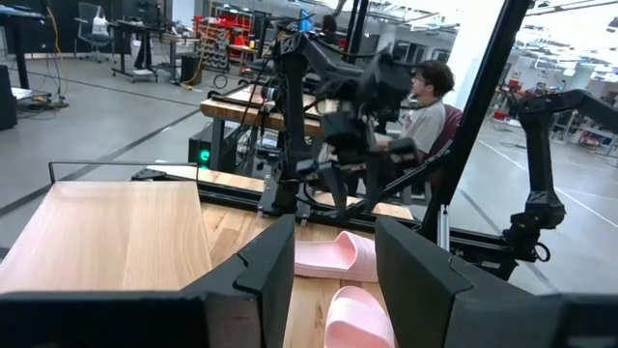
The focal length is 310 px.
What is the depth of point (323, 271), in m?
0.579
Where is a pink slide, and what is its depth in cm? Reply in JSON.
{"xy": [340, 259], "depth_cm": 61.0}
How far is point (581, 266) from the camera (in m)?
2.643
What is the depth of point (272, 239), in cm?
8.5
